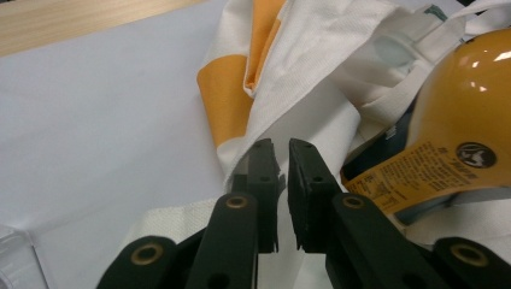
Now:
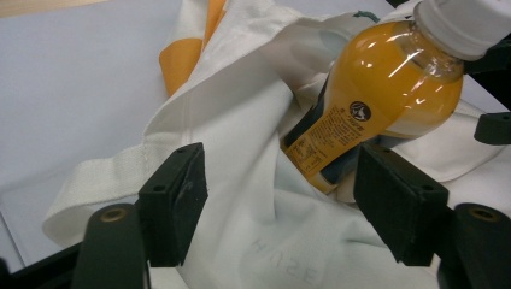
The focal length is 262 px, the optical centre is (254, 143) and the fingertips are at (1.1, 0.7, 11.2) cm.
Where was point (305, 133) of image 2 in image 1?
[375, 167]
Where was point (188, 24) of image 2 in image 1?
[229, 39]
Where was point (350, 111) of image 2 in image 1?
[456, 153]
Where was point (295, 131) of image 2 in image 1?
[360, 163]
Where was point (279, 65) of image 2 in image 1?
[338, 81]
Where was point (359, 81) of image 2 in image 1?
[479, 116]
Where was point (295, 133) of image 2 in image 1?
[360, 164]
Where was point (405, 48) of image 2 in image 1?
out of view
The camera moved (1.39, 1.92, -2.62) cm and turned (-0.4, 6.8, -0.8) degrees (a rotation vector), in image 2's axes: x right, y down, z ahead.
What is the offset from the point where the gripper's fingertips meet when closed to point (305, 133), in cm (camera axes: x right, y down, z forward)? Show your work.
In image 1: (375, 167)
Lens distortion: small
Corrected for the turn = (375, 167) rotated by (0.4, -6.8, 0.8) degrees = (339, 166)
Disparity in x = 339 − 305 = 34 px
Pixels from centre = 339 − 254 = 85 px
Depth = (focal length × move right − pixels from centre × move ahead) ÷ disparity = (262 × 1.39 − 85 × (-2.62)) ÷ 34 = (364.18 − (-222.7)) ÷ 34 = 586.88 ÷ 34 = 17.3 cm
Right of the camera = (x − centre x) × depth ÷ focal length = (305 − 254) × 17.3 ÷ 262 = 3.4 cm
Down from the camera = (y − centre y) × depth ÷ focal length = (133 − 143) × 17.3 ÷ 262 = -0.7 cm
Offset = (right, down, depth) − fingertips = (3.4, -0.7, 17.3) − (1.1, 0.7, 11.2) = (2.3, -1.4, 6.1) cm
If I closed now, would that point be between the fingertips? no
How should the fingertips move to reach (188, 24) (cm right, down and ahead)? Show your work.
In image 1: (229, 39)
Lens distortion: small
Corrected for the turn = (229, 39) rotated by (0.4, -6.8, 0.8) degrees = (199, 34)
Disparity in x = 199 − 188 = 11 px
Pixels from centre = 199 − 254 = -55 px
Depth = (focal length × move right − pixels from centre × move ahead) ÷ disparity = (262 × 1.39 − (-55) × (-2.62)) ÷ 11 = (364.18 − 144.1) ÷ 11 = 220.08 ÷ 11 = 20.0 cm
Right of the camera = (x − centre x) × depth ÷ focal length = (188 − 254) × 20.0 ÷ 262 = -5.0 cm
Down from the camera = (y − centre y) × depth ÷ focal length = (24 − 143) × 20.0 ÷ 262 = -9.1 cm
Offset = (right, down, depth) − fingertips = (-5.0, -9.1, 20.0) − (1.1, 0.7, 11.2) = (-6.1, -9.8, 8.8) cm
If I closed now, would that point be between the fingertips? no
